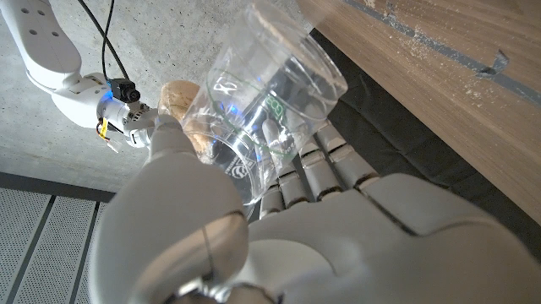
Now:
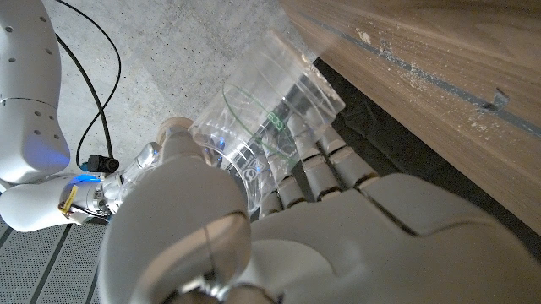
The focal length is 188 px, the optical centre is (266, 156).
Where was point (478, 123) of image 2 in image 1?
[472, 90]
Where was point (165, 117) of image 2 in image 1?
[151, 88]
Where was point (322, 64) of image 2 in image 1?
[318, 36]
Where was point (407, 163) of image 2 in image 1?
[398, 136]
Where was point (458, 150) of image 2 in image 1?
[448, 121]
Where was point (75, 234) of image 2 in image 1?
[60, 206]
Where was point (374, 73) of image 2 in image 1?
[373, 42]
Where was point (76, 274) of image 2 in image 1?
[64, 248]
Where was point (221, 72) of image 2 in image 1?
[212, 39]
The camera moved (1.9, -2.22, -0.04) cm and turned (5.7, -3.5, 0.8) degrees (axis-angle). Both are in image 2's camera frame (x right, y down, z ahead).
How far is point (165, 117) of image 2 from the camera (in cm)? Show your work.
Same point in image 1: (151, 88)
Lens distortion: small
Without the rotation = (151, 88) rotated by (-5.7, 3.5, -0.8) degrees = (169, 112)
Parallax in y = 112 - 117 = -5 px, too small to triangulate
Depth by eye: about 96.6 cm
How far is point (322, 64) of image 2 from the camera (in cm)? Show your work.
Same point in image 1: (318, 36)
Lens distortion: small, but non-square pixels can throw off triangulation
Depth by eye: about 91.1 cm
